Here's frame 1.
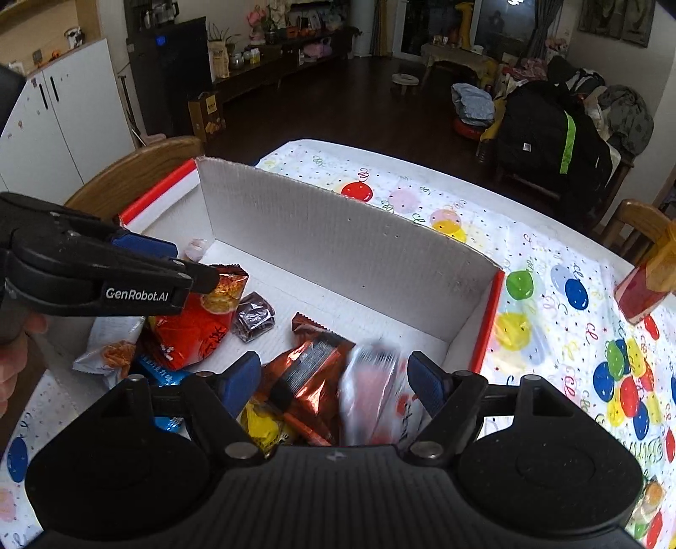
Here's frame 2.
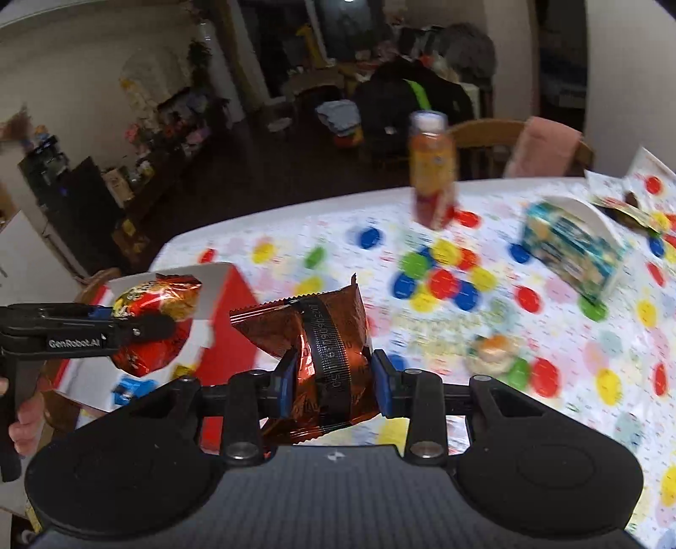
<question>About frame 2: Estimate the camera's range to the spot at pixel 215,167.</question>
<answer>2955 mm</answer>
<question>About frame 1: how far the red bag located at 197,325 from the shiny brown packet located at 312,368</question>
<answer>96 mm</answer>
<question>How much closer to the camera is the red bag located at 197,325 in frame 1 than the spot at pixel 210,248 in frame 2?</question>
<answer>384 mm</answer>
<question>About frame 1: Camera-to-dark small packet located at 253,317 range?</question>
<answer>255 mm</answer>
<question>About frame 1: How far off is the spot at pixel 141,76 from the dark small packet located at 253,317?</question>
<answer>2171 mm</answer>
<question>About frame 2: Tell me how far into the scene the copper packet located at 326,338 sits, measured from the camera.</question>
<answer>131 mm</answer>
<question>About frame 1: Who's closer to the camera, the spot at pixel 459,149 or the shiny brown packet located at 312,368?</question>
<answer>the shiny brown packet located at 312,368</answer>
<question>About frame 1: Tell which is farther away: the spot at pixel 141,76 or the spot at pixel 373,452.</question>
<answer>the spot at pixel 141,76</answer>
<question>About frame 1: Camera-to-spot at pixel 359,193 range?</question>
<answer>398 mm</answer>
